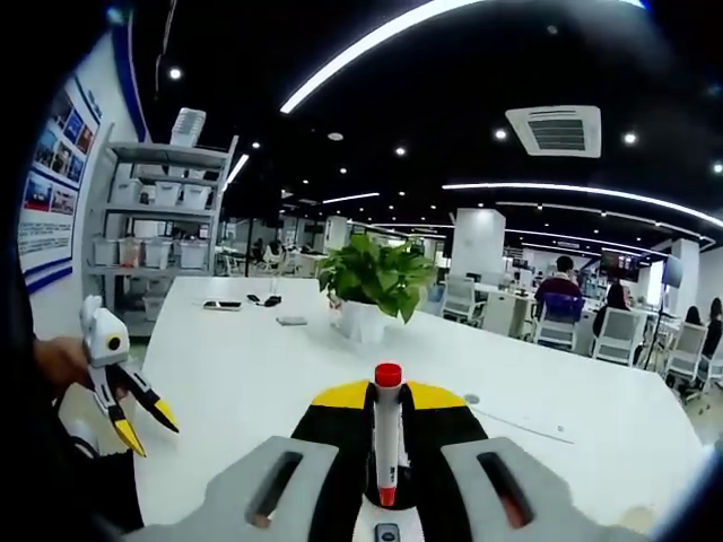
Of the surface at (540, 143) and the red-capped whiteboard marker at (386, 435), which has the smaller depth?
the red-capped whiteboard marker at (386, 435)
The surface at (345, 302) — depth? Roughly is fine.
approximately 72 centimeters
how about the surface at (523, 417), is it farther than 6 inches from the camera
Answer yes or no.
yes
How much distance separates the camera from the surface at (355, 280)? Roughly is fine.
approximately 64 centimeters
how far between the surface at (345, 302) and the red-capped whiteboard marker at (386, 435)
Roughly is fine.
approximately 61 centimeters
